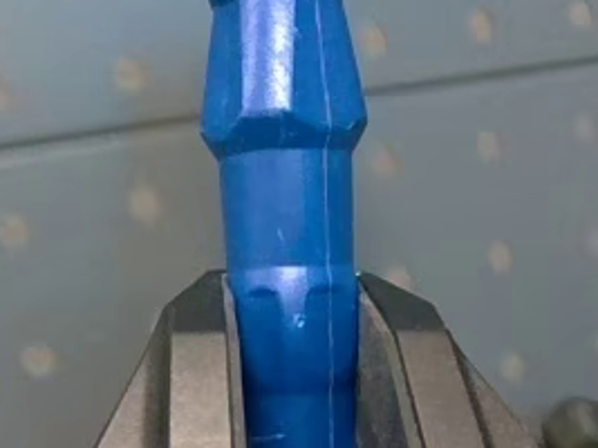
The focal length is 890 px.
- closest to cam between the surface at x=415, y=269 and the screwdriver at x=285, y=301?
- The screwdriver at x=285, y=301.
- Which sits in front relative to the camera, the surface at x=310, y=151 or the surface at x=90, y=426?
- The surface at x=310, y=151.
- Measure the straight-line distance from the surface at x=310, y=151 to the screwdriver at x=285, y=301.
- 2.0 cm.
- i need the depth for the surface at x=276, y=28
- 11.9 cm.
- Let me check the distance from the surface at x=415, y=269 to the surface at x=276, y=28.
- 8.1 cm.
